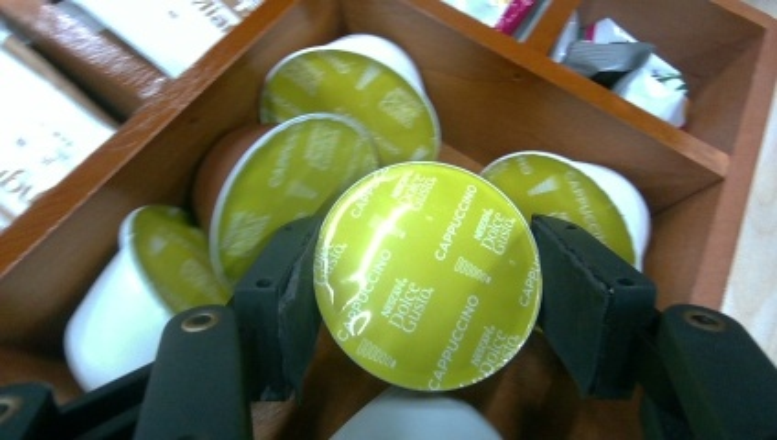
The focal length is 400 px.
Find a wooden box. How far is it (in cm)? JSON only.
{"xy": [515, 105], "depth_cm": 11.9}
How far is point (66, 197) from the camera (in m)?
0.080
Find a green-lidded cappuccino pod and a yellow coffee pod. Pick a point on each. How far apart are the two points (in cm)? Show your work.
Green-lidded cappuccino pod: pixel (427, 275), depth ~ 8.2 cm
Yellow coffee pod: pixel (558, 187), depth ~ 10.1 cm
Offset in the image plane ~ 4.0 cm
Depth offset = 10.1 - 8.2 = 1.9 cm
Straight-line distance = sqrt(offset in the image plane**2 + depth offset**2) = sqrt(4.0**2 + 1.9**2) = 4.4 cm
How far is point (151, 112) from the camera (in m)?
0.090
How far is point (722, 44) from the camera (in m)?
0.131
